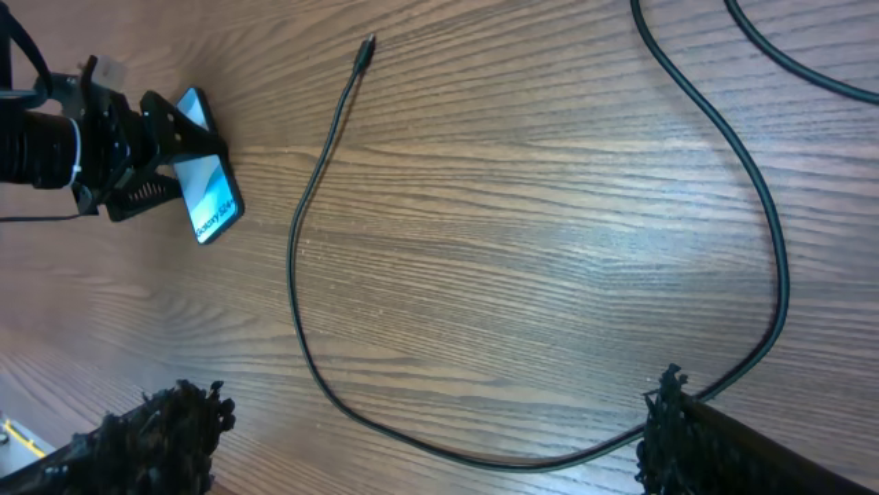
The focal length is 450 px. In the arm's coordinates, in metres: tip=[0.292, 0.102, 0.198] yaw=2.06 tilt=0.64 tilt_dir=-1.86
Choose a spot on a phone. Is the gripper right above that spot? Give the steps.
Phone: pixel (212, 197)
Where the gripper would land: (593, 301)
Gap right in the image ≈ -0.366 m
Gap up in the image ≈ 0.083 m
Image right, in the arm's axes = (cos(yaw), sin(yaw)) = (cos(2.06), sin(2.06)) = (-0.470, 0.883)
Image up, in the arm's axes = (-sin(yaw), cos(yaw)) = (-0.883, -0.470)
Move = gap right * image right + gap up * image up = -0.366 * (-0.470, 0.883) + 0.083 * (-0.883, -0.470) = (0.099, -0.362) m
Target = tip + move = (0.292, 0.102) + (0.099, -0.362) = (0.391, -0.260) m
Distance to move = sqrt(0.099^2 + (-0.362)^2) = 0.375 m
Lined up (within 0.02 m)? 0.375 >= 0.02, so no
